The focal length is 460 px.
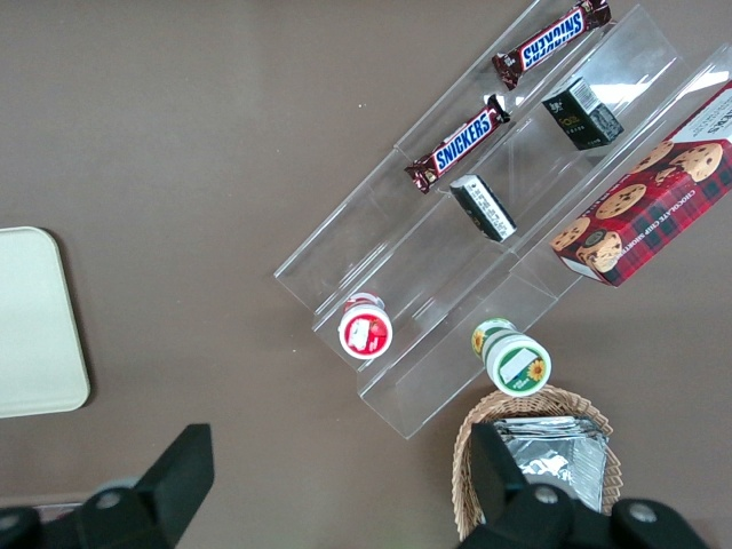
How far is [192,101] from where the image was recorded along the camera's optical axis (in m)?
0.57

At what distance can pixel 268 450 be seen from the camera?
646mm

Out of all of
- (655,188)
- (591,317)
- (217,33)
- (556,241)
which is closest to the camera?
(655,188)

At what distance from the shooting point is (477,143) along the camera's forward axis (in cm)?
50.4

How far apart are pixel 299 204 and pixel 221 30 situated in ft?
0.74

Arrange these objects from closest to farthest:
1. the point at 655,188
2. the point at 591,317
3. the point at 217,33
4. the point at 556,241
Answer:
the point at 655,188 < the point at 556,241 < the point at 217,33 < the point at 591,317

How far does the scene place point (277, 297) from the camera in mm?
613

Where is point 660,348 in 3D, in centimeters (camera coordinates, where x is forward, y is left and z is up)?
(63.5, -39.9, -10.7)

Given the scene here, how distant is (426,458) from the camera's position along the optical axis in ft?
2.16

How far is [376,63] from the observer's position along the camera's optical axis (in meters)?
0.57

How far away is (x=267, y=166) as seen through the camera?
1.911 ft

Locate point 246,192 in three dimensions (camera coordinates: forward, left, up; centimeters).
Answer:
(58.7, 16.4, 10.2)

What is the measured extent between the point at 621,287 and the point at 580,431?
0.20m

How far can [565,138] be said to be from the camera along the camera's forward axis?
1.889 ft

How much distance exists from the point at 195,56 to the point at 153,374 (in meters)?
0.42

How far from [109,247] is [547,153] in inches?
22.82

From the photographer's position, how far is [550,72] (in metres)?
0.55

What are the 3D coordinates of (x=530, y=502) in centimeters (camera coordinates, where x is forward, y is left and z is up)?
(9.8, -3.4, -5.0)

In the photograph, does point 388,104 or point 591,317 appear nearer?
point 388,104

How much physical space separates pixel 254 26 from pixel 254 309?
1.162 ft

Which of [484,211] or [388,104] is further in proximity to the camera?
[388,104]

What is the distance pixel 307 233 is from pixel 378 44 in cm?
25.2
